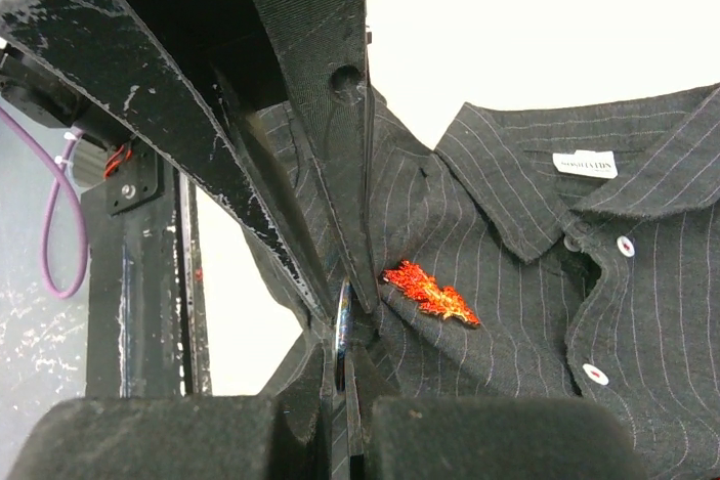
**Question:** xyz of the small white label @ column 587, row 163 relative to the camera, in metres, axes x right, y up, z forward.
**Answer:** (0.142, 0.045, 0.260)

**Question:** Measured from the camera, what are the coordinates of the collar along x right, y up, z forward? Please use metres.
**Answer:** (0.182, 0.057, 0.231)

